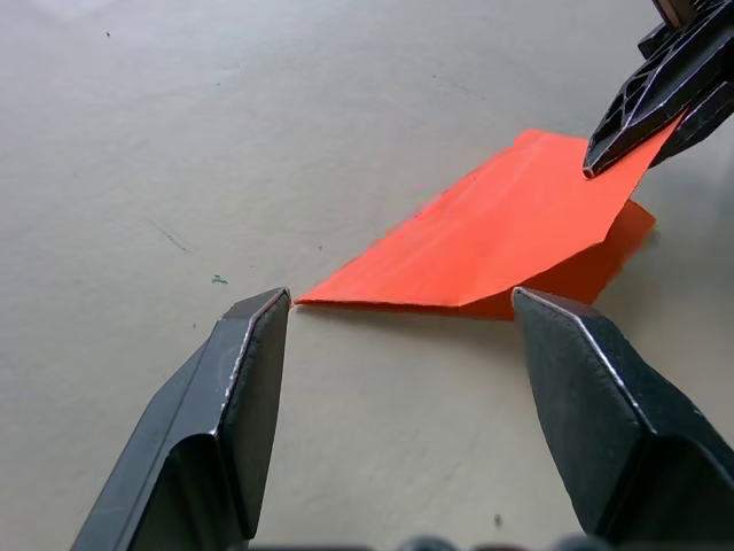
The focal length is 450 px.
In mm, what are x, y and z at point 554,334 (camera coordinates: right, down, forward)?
(33, 11, 79)

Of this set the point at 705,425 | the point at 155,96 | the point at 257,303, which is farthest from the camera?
the point at 155,96

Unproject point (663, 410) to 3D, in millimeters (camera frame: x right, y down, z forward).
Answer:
(40, 18, 60)

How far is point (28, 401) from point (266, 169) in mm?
104

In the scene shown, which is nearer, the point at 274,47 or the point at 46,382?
the point at 46,382

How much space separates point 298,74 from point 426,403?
158mm

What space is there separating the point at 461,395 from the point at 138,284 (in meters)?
0.101

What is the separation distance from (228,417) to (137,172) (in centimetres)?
13.0

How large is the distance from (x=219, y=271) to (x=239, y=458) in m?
0.090

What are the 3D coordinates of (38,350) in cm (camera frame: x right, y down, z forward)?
(-8.6, 2.0, 11.7)

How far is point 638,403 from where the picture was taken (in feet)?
0.203

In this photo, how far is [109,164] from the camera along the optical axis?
0.521 ft

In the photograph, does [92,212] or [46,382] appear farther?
[92,212]

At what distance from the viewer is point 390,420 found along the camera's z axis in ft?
0.413

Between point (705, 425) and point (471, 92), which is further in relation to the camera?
point (471, 92)

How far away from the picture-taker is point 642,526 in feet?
0.207

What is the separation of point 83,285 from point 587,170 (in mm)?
166

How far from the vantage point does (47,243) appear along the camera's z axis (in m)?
0.136

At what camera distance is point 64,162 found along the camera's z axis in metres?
0.156

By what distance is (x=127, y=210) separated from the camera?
14.9cm

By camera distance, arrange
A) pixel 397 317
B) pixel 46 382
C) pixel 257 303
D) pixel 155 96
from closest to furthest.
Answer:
pixel 257 303, pixel 46 382, pixel 397 317, pixel 155 96

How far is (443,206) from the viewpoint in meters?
0.174

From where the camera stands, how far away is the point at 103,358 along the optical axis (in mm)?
119
